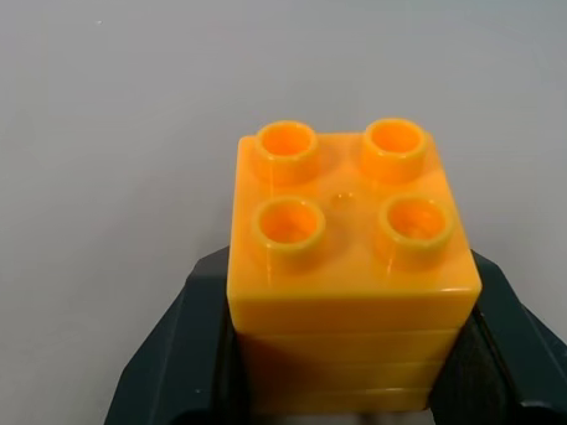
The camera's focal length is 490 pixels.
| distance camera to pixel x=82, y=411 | 7.9 centimeters |
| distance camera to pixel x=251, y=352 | 6.9 centimeters |
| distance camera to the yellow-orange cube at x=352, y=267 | 6.3 centimeters |
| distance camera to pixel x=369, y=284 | 6.2 centimeters |
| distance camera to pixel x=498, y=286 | 7.2 centimeters |
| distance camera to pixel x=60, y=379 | 8.4 centimeters |
